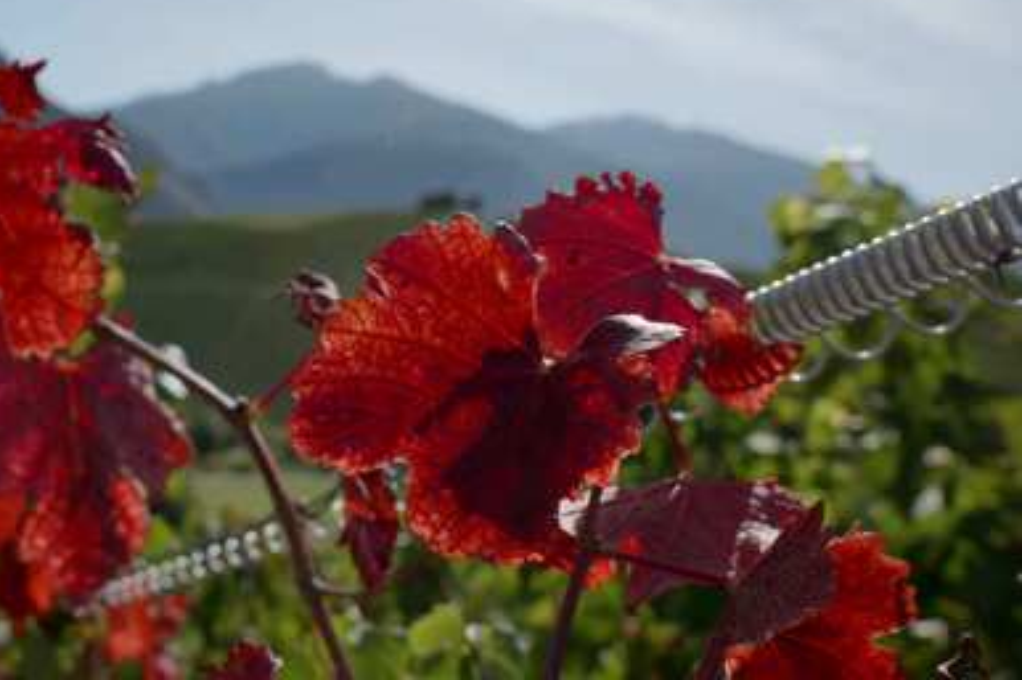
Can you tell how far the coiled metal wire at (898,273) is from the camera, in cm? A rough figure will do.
About 83 cm.

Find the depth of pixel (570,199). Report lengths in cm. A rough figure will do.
About 80 cm.

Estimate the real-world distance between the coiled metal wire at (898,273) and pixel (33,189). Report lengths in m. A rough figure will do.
About 0.35 m.

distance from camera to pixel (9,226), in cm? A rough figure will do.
About 91 cm.

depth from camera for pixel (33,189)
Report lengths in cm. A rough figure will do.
About 92 cm.

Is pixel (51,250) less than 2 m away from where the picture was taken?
Yep.

